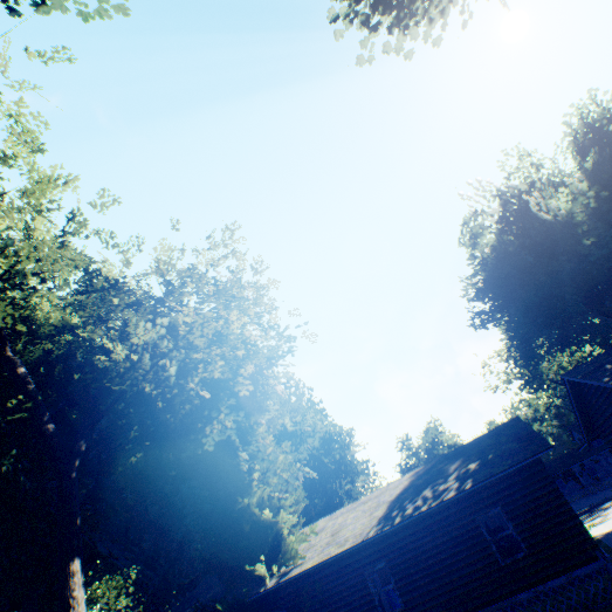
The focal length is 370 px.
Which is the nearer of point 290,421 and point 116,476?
point 116,476

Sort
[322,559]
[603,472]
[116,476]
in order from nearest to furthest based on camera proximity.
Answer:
[322,559] → [116,476] → [603,472]

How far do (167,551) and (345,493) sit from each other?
17.9 metres

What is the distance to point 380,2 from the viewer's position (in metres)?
11.5

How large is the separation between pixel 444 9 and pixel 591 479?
66745mm

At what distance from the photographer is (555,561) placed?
473 inches

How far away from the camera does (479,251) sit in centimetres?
3489

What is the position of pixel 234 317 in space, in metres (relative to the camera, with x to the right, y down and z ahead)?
(-2.93, 0.50, 15.79)

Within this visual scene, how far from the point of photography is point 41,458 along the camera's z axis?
627 inches

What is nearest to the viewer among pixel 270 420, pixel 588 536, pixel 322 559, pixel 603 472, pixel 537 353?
pixel 588 536

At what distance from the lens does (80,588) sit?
32.1 feet

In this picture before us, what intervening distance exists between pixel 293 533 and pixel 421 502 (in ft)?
28.6

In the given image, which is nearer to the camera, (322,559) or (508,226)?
(322,559)

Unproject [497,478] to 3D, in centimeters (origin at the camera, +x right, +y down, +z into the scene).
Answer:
(734, 657, 1377)

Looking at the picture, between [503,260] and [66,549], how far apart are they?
31.3 meters

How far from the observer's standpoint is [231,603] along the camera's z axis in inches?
627

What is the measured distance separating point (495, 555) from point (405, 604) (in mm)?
3884

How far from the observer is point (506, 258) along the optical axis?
2961 cm

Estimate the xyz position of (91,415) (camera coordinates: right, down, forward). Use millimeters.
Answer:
(-7334, 3806, 13282)

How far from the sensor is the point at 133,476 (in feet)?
50.6

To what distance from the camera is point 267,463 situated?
1928 cm

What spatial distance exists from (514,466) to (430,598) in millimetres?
5868

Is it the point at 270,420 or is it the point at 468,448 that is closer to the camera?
the point at 468,448
